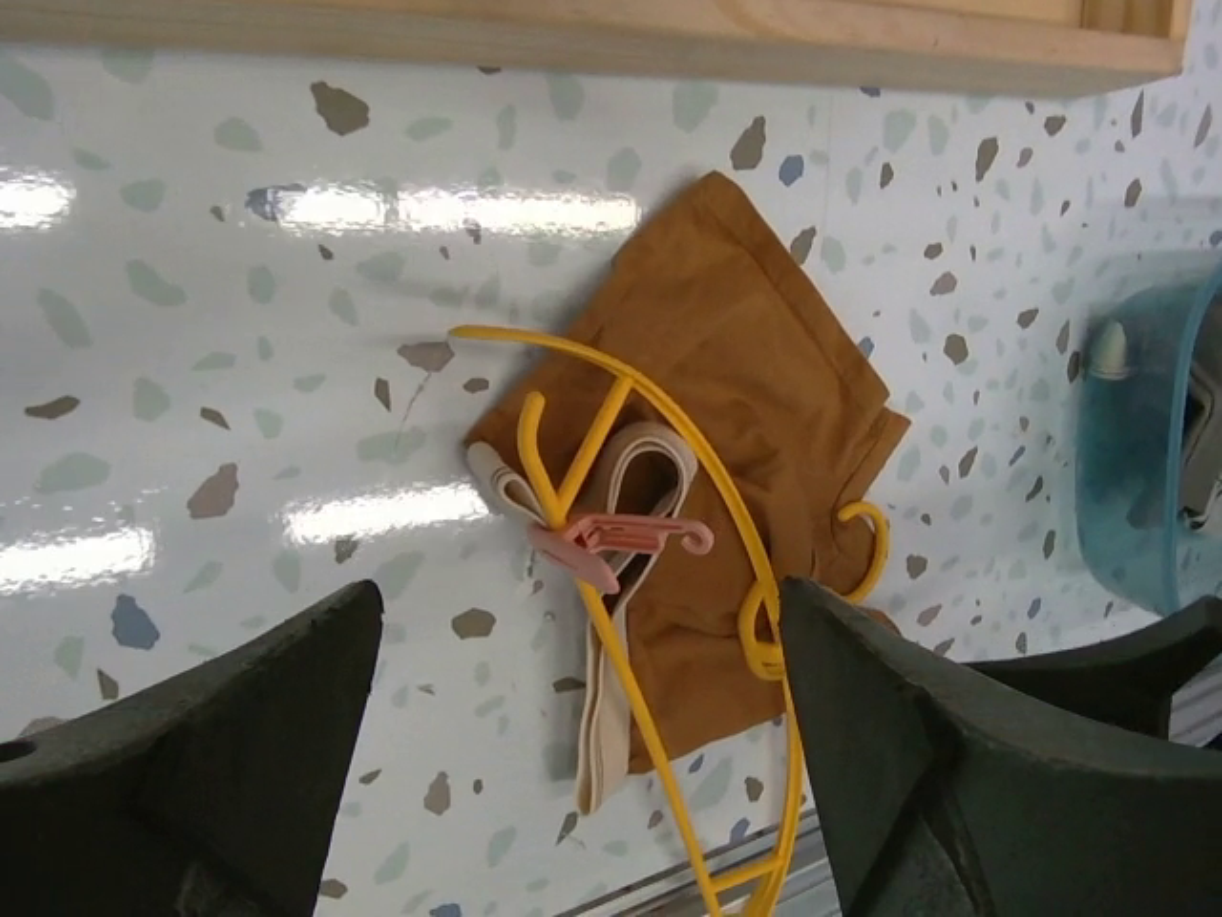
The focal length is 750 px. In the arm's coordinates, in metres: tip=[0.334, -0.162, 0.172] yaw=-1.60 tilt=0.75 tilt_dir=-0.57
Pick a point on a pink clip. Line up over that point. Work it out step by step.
Pink clip: at (575, 545)
Going straight down, the gripper lands at: (414, 445)
Offset right in the image ~ 0.047 m
Offset up in the image ~ -0.032 m
Image right, in the arm's axes = (cos(yaw), sin(yaw)) = (cos(-1.60), sin(-1.60)) = (-0.029, -1.000)
Image up, in the arm's axes = (-sin(yaw), cos(yaw)) = (1.000, -0.029)
Move = offset right * image right + offset up * image up = 0.047 * (-0.029, -1.000) + (-0.032) * (1.000, -0.029) = (-0.033, -0.046) m
Goal = tip + move = (0.334, -0.162) + (-0.033, -0.046) = (0.301, -0.208) m
Length of the move = sqrt((-0.033)**2 + (-0.046)**2) = 0.057 m
Lined up already (within 0.02 m)? 0.057 >= 0.02, so no
